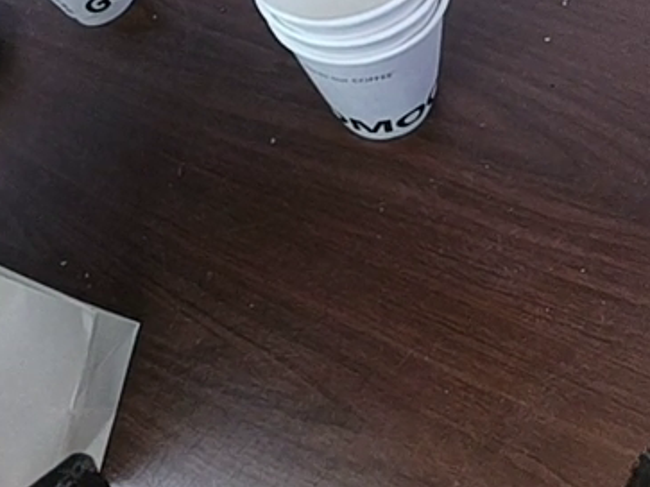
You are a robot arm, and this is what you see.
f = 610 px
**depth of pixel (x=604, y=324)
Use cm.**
Depth: 30.2 cm.

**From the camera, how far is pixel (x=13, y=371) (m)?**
Around 0.251 m.

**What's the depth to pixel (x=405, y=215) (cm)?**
Close to 34.1 cm.

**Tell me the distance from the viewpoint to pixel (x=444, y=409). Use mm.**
Somewhere near 310 mm.

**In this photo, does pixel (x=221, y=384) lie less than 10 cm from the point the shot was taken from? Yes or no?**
No

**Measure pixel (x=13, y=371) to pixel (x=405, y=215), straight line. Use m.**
Just about 0.222 m.

